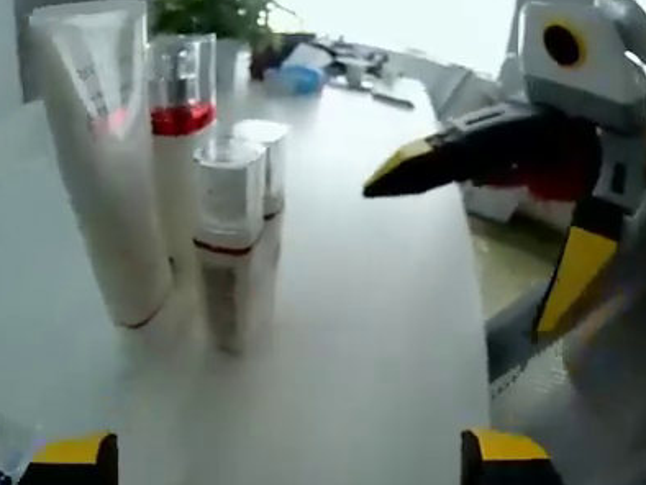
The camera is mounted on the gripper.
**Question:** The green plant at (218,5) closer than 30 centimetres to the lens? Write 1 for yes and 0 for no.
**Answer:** 0

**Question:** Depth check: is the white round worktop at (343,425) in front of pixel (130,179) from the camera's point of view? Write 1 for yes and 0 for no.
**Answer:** 0

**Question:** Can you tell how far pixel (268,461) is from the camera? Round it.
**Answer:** 15 centimetres.

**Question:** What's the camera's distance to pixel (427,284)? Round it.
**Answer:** 28 centimetres.

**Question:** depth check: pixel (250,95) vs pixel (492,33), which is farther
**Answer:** Pixel (492,33).

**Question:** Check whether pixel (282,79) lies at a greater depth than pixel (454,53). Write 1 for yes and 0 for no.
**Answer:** 0

